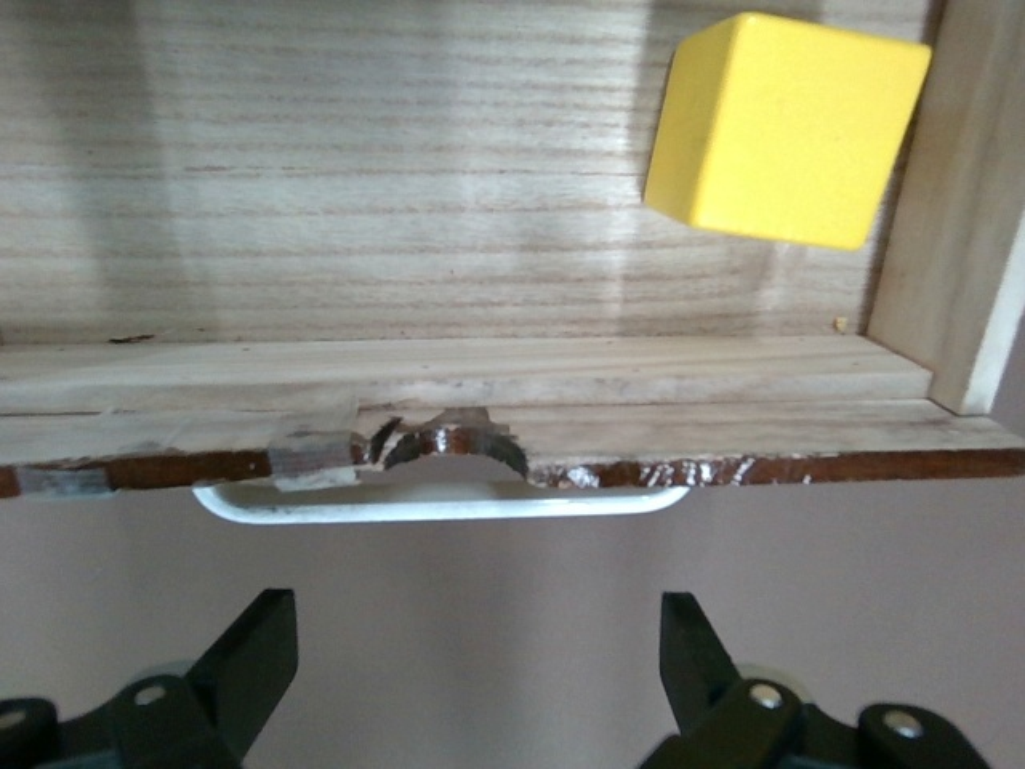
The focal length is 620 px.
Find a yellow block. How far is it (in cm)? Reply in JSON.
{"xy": [788, 112], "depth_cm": 15.0}
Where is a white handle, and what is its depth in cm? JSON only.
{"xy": [244, 503], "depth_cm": 22.8}
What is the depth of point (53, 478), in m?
0.148
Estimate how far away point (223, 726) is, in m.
0.118
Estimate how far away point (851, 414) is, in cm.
18.1
